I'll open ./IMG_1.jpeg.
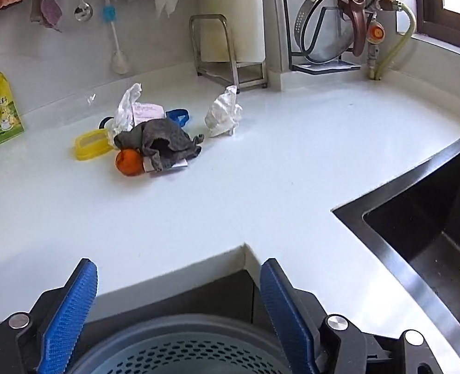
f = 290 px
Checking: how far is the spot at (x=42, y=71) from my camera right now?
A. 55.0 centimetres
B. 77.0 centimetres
A
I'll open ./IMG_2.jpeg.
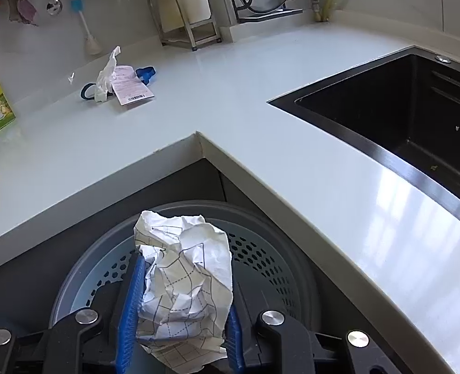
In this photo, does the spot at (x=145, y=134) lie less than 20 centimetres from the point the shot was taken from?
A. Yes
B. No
B
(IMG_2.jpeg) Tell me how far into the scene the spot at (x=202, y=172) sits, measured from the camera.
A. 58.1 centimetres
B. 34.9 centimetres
B
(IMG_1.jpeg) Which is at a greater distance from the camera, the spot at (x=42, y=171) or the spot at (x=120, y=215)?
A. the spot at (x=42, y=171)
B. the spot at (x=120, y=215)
A
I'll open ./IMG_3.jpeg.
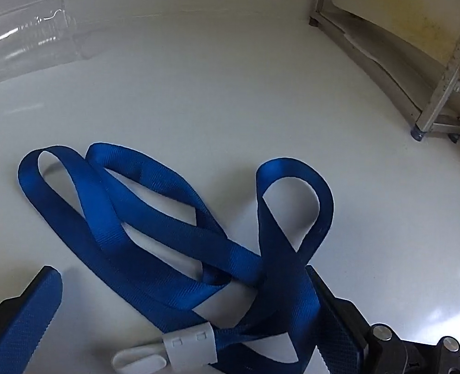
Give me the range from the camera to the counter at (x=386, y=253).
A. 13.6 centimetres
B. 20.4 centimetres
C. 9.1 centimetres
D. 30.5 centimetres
A
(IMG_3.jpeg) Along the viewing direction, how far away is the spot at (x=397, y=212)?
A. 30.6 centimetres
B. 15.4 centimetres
B
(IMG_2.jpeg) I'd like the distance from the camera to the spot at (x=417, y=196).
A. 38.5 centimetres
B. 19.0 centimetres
B
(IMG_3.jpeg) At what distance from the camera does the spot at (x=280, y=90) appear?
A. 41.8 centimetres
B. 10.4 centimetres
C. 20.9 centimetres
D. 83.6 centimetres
C
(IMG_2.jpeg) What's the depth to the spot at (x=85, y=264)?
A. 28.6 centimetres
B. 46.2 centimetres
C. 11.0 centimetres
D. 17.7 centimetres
A
